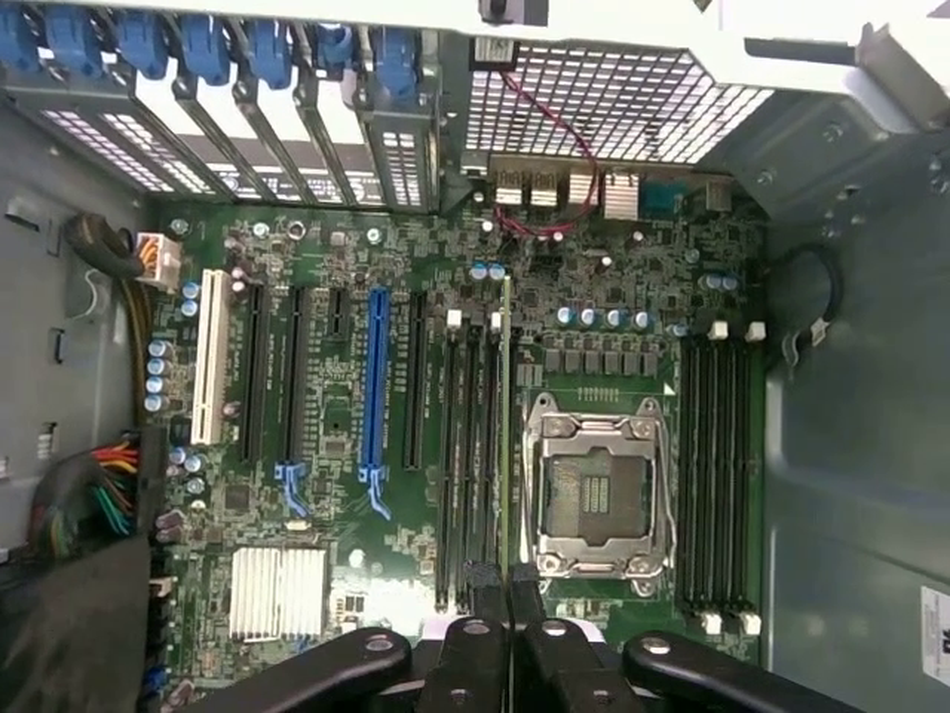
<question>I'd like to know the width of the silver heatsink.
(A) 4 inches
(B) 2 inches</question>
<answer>B</answer>
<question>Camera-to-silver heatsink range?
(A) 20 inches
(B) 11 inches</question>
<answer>B</answer>
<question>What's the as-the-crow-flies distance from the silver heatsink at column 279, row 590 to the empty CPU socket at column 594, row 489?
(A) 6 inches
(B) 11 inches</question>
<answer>A</answer>
